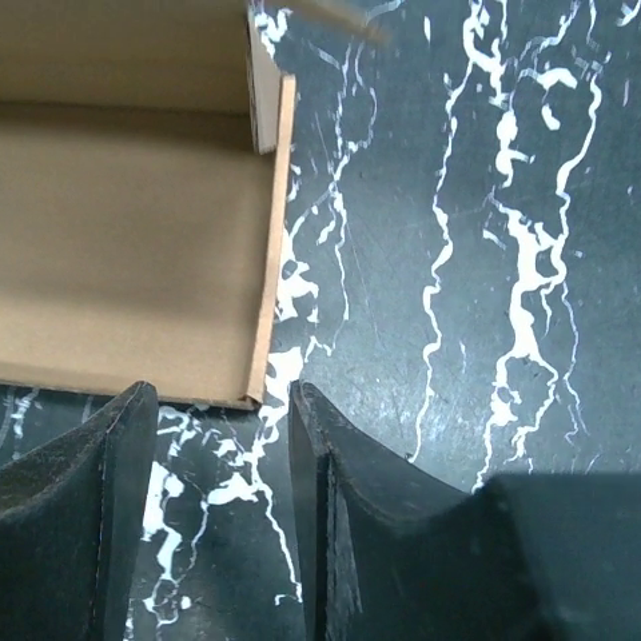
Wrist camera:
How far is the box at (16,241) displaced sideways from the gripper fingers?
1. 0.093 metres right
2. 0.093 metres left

2

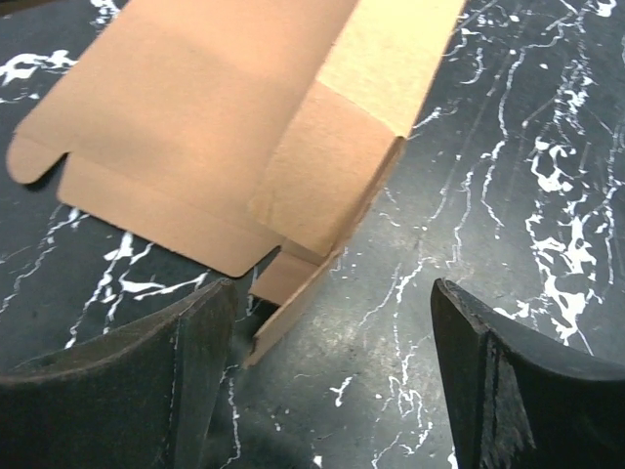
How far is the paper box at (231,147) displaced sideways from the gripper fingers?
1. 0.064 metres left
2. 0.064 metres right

1

